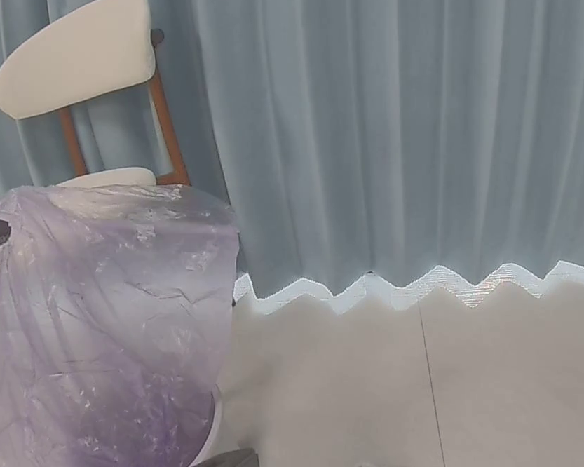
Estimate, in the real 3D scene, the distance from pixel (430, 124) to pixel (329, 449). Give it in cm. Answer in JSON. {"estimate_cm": 71.3}
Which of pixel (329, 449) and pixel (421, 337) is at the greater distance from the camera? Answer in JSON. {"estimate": "pixel (421, 337)"}
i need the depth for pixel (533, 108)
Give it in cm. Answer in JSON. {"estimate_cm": 65.7}
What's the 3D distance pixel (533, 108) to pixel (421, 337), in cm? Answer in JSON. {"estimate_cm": 58.8}
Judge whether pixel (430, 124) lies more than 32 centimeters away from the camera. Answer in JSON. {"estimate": true}
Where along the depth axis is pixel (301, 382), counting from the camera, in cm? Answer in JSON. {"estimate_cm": 75.5}
